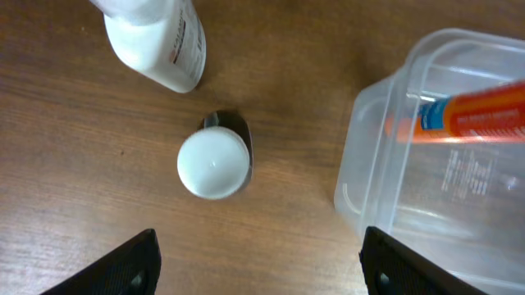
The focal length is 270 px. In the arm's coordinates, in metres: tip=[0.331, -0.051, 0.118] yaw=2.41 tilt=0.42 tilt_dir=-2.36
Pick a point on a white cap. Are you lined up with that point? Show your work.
White cap: at (214, 155)
Spot straight below the gripper: (257, 182)
Offset right in the image ≈ -0.020 m
Offset up in the image ≈ 0.029 m
Image right, in the arm's axes = (cos(yaw), sin(yaw)) = (cos(2.41), sin(2.41)) = (-0.744, 0.668)
Image up, in the arm's axes = (-sin(yaw), cos(yaw)) = (-0.668, -0.744)
Move = offset right * image right + offset up * image up = -0.020 * (-0.744, 0.668) + 0.029 * (-0.668, -0.744) = (-0.004, -0.035) m
Target = tip + move = (0.331, -0.051) + (-0.004, -0.035) = (0.327, -0.086) m
Distance to move = sqrt((-0.004)^2 + (-0.035)^2) = 0.035 m
Lined up (within 0.02 m)? 0.035 >= 0.02, so no
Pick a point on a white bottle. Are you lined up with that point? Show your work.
White bottle: at (153, 27)
Spot straight below the gripper: (257, 182)
Offset right in the image ≈ -0.049 m
Offset up in the image ≈ 0.085 m
Image right, in the arm's axes = (cos(yaw), sin(yaw)) = (cos(2.41), sin(2.41)) = (-0.744, 0.668)
Image up, in the arm's axes = (-sin(yaw), cos(yaw)) = (-0.668, -0.744)
Move = offset right * image right + offset up * image up = -0.049 * (-0.744, 0.668) + 0.085 * (-0.668, -0.744) = (-0.020, -0.096) m
Target = tip + move = (0.331, -0.051) + (-0.020, -0.096) = (0.311, -0.147) m
Distance to move = sqrt((-0.020)^2 + (-0.096)^2) = 0.098 m
Lined up (within 0.02 m)? 0.098 >= 0.02, so no
